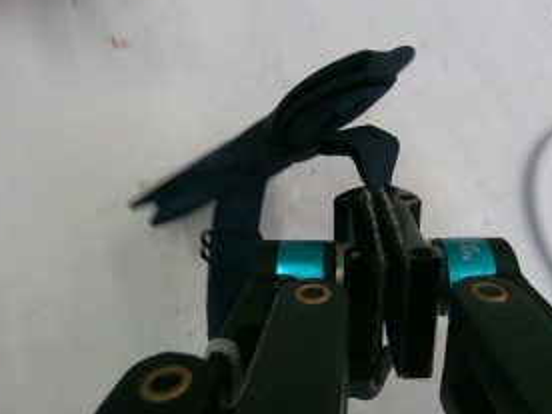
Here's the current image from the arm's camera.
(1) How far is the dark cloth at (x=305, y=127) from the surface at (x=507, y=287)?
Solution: 0.106m
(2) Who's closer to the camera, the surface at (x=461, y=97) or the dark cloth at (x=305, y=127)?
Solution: the dark cloth at (x=305, y=127)
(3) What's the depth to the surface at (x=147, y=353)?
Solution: 0.176m
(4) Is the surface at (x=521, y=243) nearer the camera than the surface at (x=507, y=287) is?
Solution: no
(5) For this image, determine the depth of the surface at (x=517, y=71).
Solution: 0.242m
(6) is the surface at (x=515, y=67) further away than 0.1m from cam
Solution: yes
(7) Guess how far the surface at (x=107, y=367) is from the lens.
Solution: 0.175m
